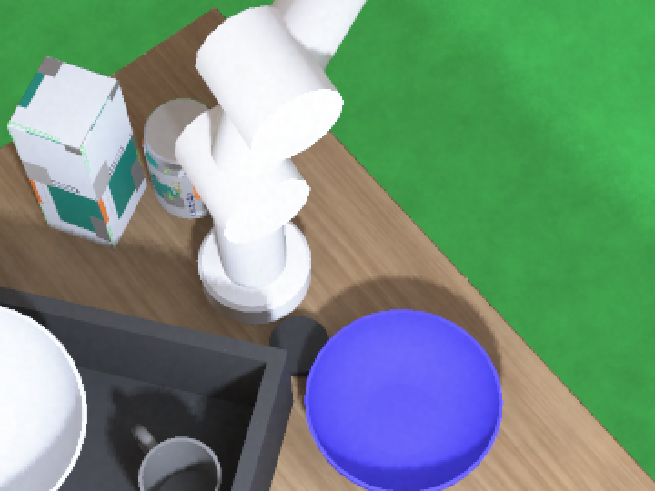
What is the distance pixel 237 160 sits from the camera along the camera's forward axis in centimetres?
110.1

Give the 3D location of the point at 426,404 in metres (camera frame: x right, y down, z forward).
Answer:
(0.086, 0.139, 1.268)

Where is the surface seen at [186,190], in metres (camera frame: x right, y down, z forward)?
(-0.126, -0.050, 1.301)

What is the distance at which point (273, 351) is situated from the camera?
1.17m

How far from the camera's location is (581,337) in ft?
7.03

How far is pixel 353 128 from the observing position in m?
2.31

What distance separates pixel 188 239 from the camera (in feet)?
4.42

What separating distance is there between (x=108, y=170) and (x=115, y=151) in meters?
0.02

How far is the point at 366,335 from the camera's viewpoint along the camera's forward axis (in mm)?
1268

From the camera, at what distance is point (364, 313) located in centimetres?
131.2

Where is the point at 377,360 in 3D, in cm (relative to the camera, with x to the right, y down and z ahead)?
(4.4, 10.1, 127.9)

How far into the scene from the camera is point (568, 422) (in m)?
1.26

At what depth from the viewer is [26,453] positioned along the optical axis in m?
1.17
